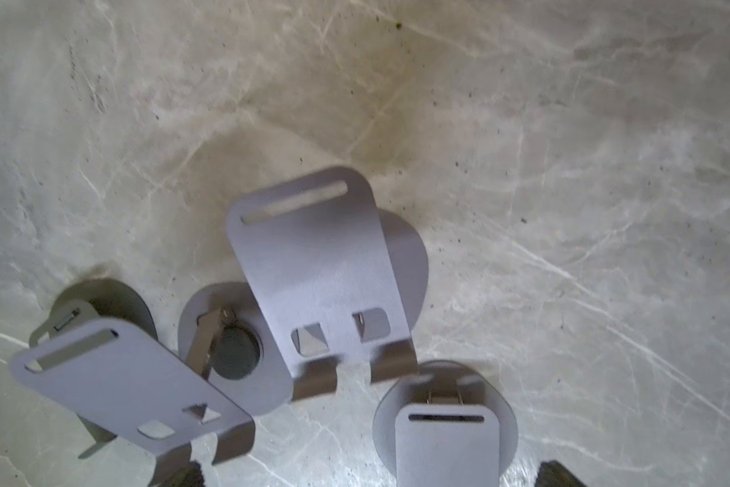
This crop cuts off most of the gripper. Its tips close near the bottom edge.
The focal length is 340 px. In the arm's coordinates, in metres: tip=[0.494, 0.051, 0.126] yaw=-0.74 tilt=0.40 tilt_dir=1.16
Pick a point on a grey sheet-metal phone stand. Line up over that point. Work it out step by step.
Grey sheet-metal phone stand: pixel (445, 423)
Where the gripper would land: (391, 359)
Offset right in the picture ≈ 0.032 m
Offset up in the picture ≈ -0.030 m
Picture right, in the arm's axes = (cos(yaw), sin(yaw)) = (cos(-0.74), sin(-0.74)) = (0.738, -0.674)
Picture up, in the arm's axes = (-sin(yaw), cos(yaw)) = (0.674, 0.738)
Move = offset right × picture right + offset up × picture up = 0.032 × (0.738, -0.674) + (-0.030) × (0.674, 0.738) = (0.003, -0.044) m
Target = tip + move = (0.494, 0.051) + (0.003, -0.044) = (0.497, 0.007) m
Length of the move = √(0.003² + (-0.044)²) = 0.044 m
Lined up before the move (within 0.02 m)? 0.044 ≥ 0.02, so no
